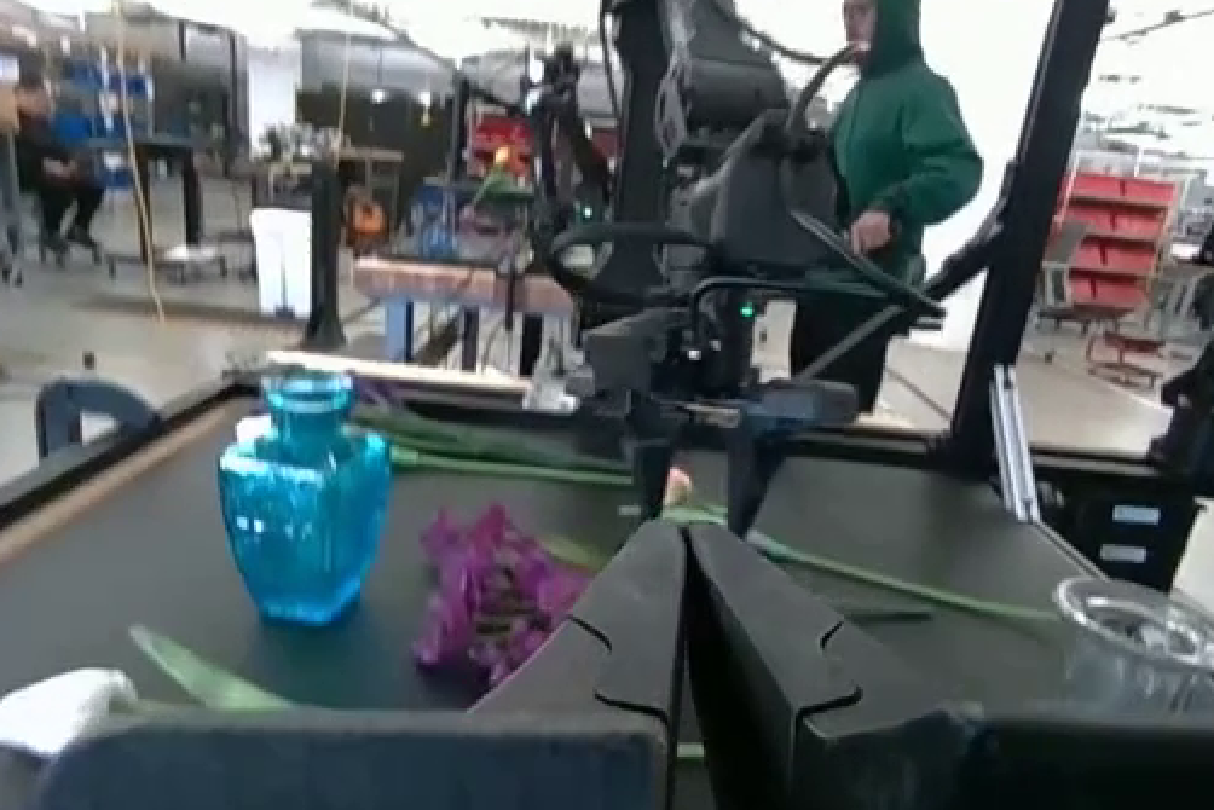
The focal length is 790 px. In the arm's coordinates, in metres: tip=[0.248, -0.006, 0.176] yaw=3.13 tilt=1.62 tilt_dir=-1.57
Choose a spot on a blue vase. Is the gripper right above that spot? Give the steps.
Blue vase: pixel (303, 465)
Where the gripper would land: below the image
Gap right in the image ~ -0.159 m
Gap up in the image ~ 0.264 m
Image right, in the arm's axes = (cos(yaw), sin(yaw)) = (cos(3.13), sin(3.13)) = (-1.000, 0.012)
Image up, in the arm's axes = (-sin(yaw), cos(yaw)) = (-0.012, -1.000)
Move = gap right * image right + gap up * image up = -0.159 * (-1.000, 0.012) + 0.264 * (-0.012, -1.000) = (0.156, -0.266) m
New position = tip + move = (0.248, -0.006) + (0.156, -0.266) = (0.404, -0.272) m
Distance to move = sqrt(0.156**2 + (-0.266)**2) = 0.308 m
Lined up (within 0.02 m)? 0.308 >= 0.02, so no
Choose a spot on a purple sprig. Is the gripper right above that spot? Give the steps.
Purple sprig: pixel (506, 591)
Where the gripper would land: below the image
Gap right in the image ~ -0.058 m
Gap up in the image ~ 0.288 m
Image right, in the arm's axes = (cos(yaw), sin(yaw)) = (cos(3.13), sin(3.13)) = (-1.000, 0.012)
Image up, in the arm's axes = (-sin(yaw), cos(yaw)) = (-0.012, -1.000)
Move = gap right * image right + gap up * image up = -0.058 * (-1.000, 0.012) + 0.288 * (-0.012, -1.000) = (0.055, -0.289) m
New position = tip + move = (0.248, -0.006) + (0.055, -0.289) = (0.303, -0.295) m
Distance to move = sqrt(0.055**2 + (-0.289)**2) = 0.294 m
Lined up (within 0.02 m)? 0.294 >= 0.02, so no
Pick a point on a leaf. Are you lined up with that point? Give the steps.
Leaf: pixel (211, 685)
Where the gripper would land: below the image
Gap right in the image ~ -0.171 m
Gap up in the image ~ 0.187 m
Image right, in the arm's axes = (cos(yaw), sin(yaw)) = (cos(3.13), sin(3.13)) = (-1.000, 0.012)
Image up, in the arm's axes = (-sin(yaw), cos(yaw)) = (-0.012, -1.000)
Move = gap right * image right + gap up * image up = -0.171 * (-1.000, 0.012) + 0.187 * (-0.012, -1.000) = (0.169, -0.189) m
New position = tip + move = (0.248, -0.006) + (0.169, -0.189) = (0.417, -0.195) m
Distance to move = sqrt(0.169**2 + (-0.189)**2) = 0.254 m
Lined up (within 0.02 m)? 0.254 >= 0.02, so no
